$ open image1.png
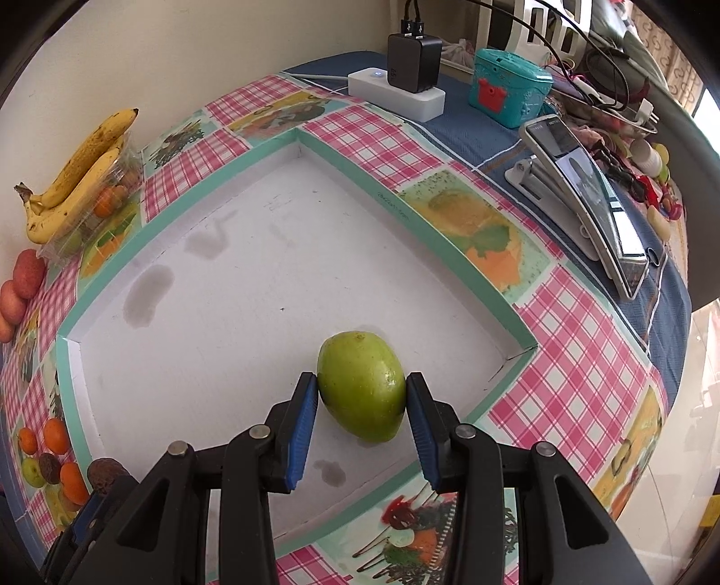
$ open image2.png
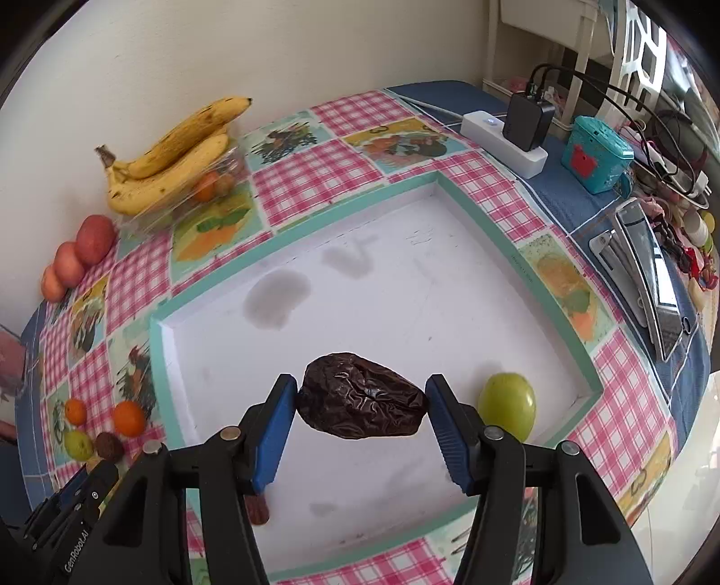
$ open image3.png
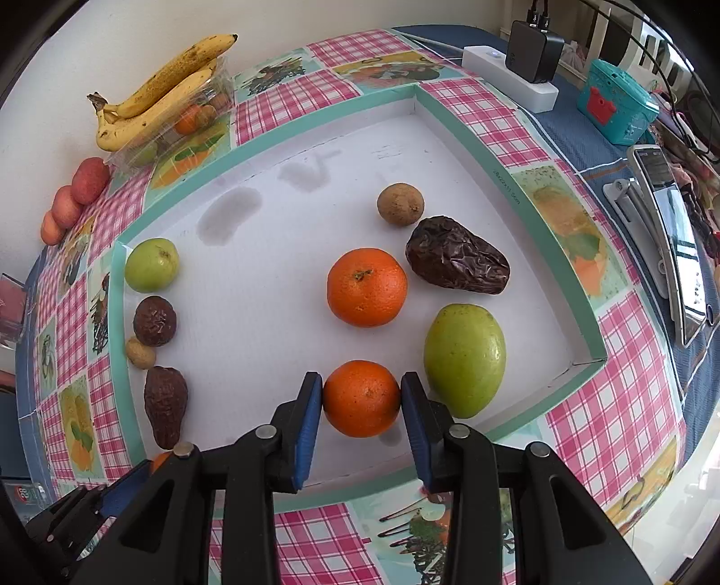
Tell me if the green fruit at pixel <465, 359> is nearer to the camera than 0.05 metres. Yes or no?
no
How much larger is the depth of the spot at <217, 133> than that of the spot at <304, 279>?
0.062 metres
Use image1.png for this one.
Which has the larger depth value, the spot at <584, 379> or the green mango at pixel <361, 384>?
the spot at <584, 379>
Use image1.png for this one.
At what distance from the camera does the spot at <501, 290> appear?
0.160 metres
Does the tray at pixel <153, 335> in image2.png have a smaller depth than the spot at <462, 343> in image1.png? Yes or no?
no
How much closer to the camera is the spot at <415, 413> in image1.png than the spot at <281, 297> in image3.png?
0.064 metres
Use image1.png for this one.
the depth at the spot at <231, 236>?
0.183 metres
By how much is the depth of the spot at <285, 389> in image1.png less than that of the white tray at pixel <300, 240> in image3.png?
0.026 metres
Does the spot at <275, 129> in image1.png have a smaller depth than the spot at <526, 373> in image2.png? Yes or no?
no
